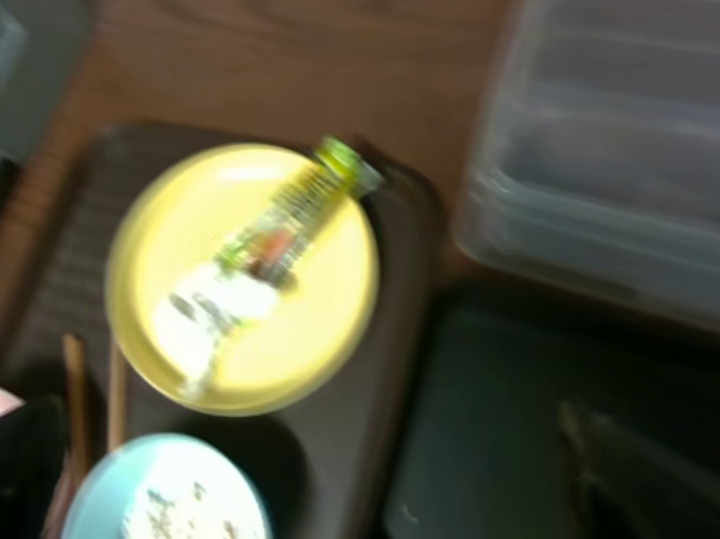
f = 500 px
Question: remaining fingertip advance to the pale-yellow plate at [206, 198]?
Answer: roughly 29.0 cm

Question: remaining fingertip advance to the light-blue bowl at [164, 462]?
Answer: roughly 16.4 cm

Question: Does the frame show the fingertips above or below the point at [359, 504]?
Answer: above

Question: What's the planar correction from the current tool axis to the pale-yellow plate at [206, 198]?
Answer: 7.5 cm to the left, then 4.4 cm down

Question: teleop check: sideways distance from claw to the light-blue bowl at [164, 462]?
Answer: 8.9 cm to the left

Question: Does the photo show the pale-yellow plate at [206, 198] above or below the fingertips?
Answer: above

